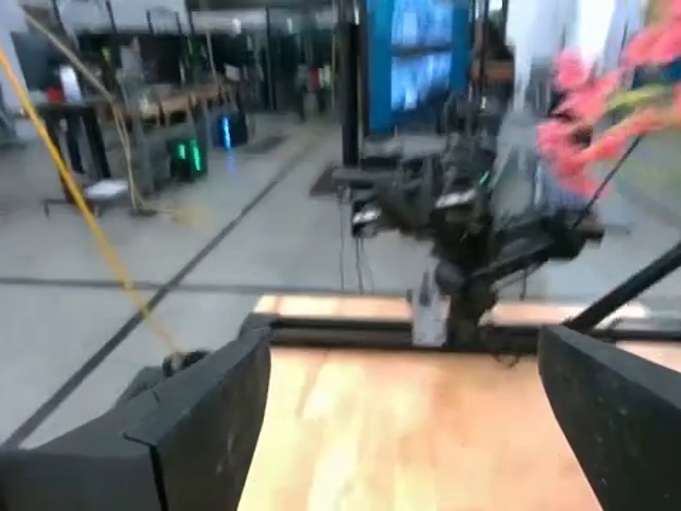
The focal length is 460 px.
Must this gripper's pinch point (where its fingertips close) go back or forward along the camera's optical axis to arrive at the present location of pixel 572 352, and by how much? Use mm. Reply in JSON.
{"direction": "back", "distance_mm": 21}

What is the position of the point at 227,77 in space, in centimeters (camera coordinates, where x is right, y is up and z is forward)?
(-122.6, 194.4, 507.0)

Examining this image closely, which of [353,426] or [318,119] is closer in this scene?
[353,426]

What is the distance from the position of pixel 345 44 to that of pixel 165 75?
4018mm

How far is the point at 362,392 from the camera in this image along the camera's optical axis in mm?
665

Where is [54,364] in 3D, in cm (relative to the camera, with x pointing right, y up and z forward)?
(-134.0, -51.0, 218.9)

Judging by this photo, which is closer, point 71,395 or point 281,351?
point 281,351

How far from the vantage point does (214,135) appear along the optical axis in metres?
5.330

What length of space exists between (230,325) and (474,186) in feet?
6.779

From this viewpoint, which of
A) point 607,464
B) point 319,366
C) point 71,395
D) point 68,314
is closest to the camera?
point 607,464

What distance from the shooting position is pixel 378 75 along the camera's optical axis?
114.6 cm

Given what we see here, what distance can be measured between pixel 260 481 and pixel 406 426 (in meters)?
0.196

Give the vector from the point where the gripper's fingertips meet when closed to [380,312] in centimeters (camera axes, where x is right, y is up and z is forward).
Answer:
(6.2, -8.7, 74.7)

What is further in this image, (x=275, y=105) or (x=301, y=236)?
(x=275, y=105)

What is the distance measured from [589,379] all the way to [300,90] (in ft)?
18.776

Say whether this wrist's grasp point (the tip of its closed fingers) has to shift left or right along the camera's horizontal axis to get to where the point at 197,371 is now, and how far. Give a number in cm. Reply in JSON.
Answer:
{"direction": "left", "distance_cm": 4.0}

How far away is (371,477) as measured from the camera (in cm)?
52.9

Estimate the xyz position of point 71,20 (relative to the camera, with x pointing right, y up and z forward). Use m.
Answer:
(-2.338, 2.045, 4.078)

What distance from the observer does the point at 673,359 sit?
2.199 feet

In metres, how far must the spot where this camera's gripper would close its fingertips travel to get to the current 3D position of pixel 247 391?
0.038

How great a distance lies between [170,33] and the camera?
4.519 m

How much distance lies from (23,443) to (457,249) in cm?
184.0

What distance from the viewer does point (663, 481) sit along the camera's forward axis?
2.60 inches

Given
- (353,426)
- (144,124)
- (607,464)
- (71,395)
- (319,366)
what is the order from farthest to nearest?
(144,124)
(71,395)
(319,366)
(353,426)
(607,464)

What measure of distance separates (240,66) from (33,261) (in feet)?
9.885

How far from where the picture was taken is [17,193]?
4500 mm

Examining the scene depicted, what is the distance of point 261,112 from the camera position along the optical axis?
548.9cm
